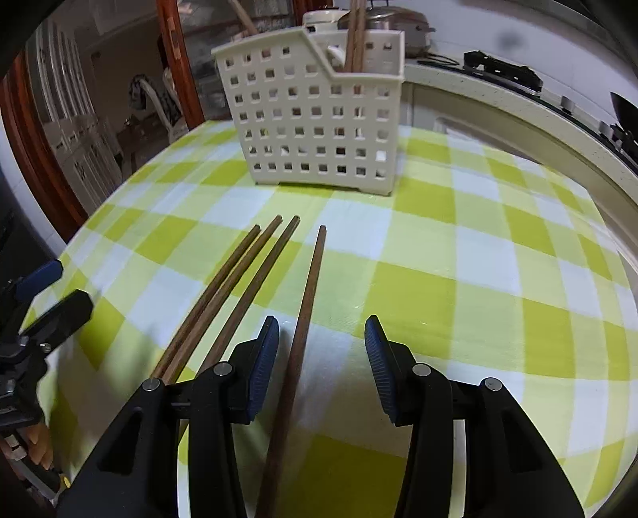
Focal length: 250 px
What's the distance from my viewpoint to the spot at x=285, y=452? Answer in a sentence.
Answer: From where the picture was taken, the spot at x=285, y=452 is about 96 mm away.
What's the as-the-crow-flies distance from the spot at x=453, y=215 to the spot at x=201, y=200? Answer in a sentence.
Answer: The real-world distance between the spot at x=453, y=215 and the spot at x=201, y=200 is approximately 253 mm.
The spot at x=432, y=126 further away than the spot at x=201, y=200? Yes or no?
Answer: Yes.
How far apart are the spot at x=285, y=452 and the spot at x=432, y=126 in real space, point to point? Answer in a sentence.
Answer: The real-world distance between the spot at x=285, y=452 and the spot at x=432, y=126 is approximately 577 mm.
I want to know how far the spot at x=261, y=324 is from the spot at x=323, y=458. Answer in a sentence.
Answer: The segment joining the spot at x=261, y=324 and the spot at x=323, y=458 has a length of 86 mm.
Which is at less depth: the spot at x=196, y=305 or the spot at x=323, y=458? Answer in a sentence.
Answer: Checking the spot at x=196, y=305 against the spot at x=323, y=458, the one with less depth is the spot at x=323, y=458.
